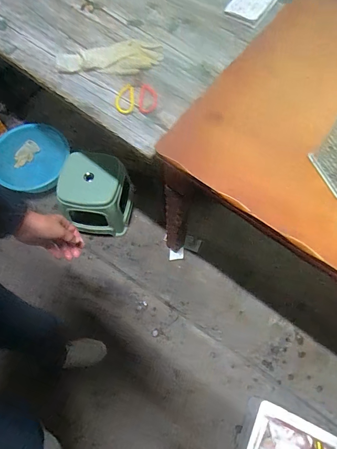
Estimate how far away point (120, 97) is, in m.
0.858
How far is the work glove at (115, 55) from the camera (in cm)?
92.4
